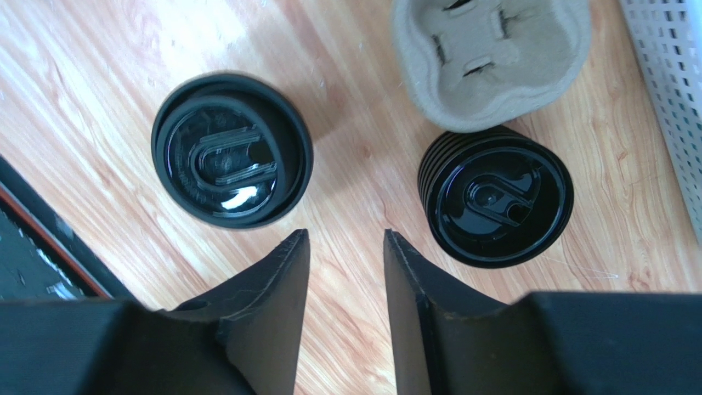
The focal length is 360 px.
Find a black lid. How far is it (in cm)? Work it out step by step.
Position in the image: (496, 184)
Endpoints: (424, 205), (572, 188)
Size in the image = √((572 - 424)² + (205 - 188)²) = 149 px
True size ≈ 9.1 cm
Depth = focal length · true size / size in the image = 360 · 9.1 / 149 = 22.0 cm
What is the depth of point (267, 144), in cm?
17.9
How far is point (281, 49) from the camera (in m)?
0.26
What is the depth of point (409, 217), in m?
0.31
